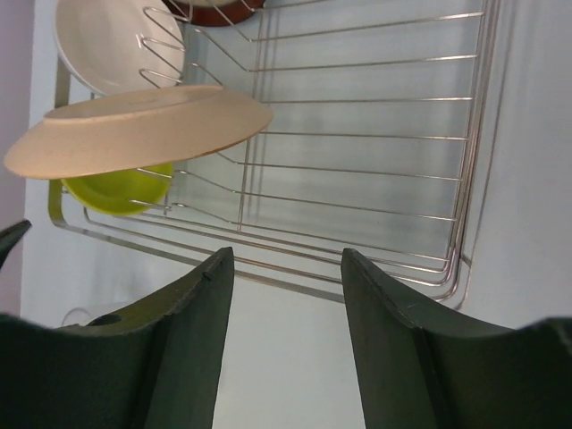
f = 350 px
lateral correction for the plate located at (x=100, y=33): left
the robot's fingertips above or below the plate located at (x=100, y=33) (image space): below
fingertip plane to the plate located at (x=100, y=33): 27.0 cm
